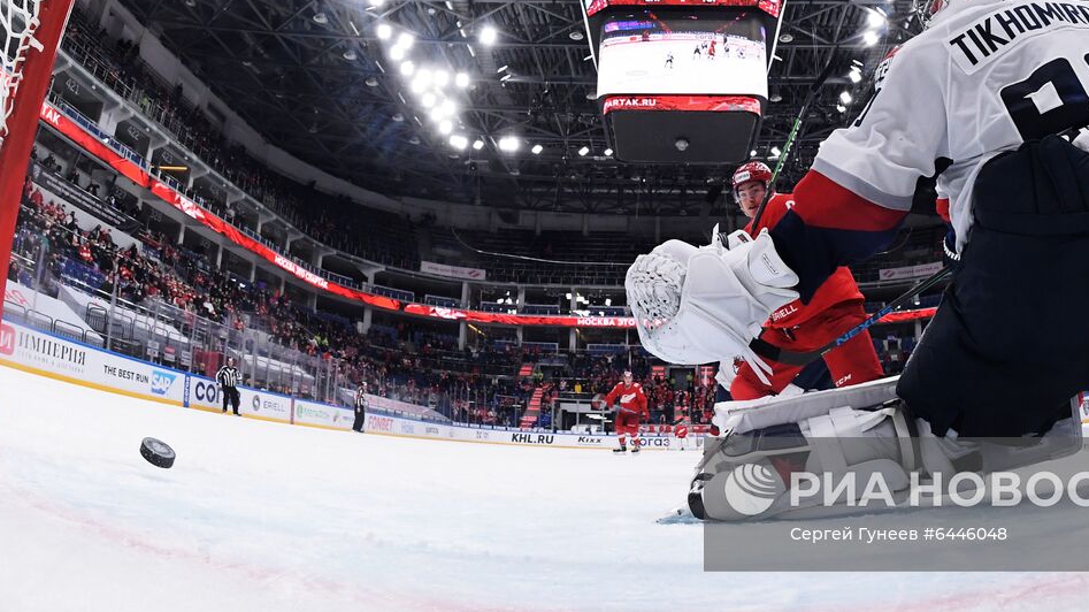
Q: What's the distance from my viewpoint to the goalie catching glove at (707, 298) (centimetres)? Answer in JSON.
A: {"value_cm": 223.6}
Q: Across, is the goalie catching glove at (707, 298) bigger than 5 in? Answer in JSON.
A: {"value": true}
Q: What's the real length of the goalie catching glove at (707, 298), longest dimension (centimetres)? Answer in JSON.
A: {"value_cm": 35.1}
